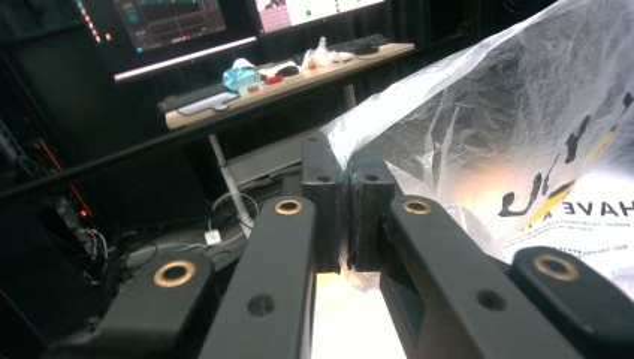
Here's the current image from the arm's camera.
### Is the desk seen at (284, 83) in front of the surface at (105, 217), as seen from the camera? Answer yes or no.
Yes.

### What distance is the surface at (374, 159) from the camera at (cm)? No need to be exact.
From the lens, the surface at (374, 159) is about 10 centimeters away.

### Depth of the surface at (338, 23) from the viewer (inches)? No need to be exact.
The surface at (338, 23) has a depth from the camera of 65 inches.

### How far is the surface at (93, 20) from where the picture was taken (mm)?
The camera is separated from the surface at (93, 20) by 1162 millimeters.

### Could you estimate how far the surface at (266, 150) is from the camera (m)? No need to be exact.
From where the picture was taken, the surface at (266, 150) is about 1.68 meters away.

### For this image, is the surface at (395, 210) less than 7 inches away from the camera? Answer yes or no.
Yes.

